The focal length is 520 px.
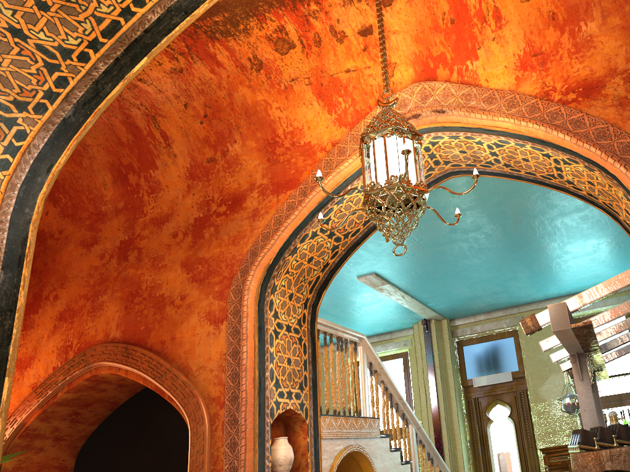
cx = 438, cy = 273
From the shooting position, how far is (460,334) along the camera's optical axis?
12416mm

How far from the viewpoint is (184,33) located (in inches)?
185

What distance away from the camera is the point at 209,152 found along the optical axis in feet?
18.2

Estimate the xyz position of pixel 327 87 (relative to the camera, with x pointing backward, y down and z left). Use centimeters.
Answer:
(-510, -181, 114)

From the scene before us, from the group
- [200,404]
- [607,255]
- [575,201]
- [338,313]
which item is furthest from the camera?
[338,313]

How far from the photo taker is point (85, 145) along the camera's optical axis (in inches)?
226

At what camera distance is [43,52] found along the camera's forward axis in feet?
9.54

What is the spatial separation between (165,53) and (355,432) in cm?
456

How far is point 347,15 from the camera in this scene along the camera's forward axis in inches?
185

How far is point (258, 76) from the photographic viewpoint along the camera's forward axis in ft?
16.8

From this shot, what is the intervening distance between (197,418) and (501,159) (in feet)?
12.5

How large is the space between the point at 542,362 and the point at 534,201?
220 inches

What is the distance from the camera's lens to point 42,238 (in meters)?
6.28

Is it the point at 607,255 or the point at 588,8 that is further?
the point at 607,255

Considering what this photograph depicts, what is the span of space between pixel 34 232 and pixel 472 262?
6.54 metres

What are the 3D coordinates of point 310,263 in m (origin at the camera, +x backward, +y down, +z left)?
(-5.72, -0.10, 1.43)

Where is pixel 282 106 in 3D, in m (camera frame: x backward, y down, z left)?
(-5.25, -1.68, 1.62)

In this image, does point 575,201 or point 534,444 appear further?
point 534,444

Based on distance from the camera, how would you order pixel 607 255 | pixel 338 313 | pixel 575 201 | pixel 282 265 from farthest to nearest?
pixel 338 313 > pixel 607 255 > pixel 575 201 > pixel 282 265

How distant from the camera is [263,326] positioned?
5116 millimetres

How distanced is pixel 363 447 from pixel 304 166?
354 centimetres

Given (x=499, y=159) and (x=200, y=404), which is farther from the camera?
(x=499, y=159)

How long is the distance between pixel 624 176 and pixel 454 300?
713cm
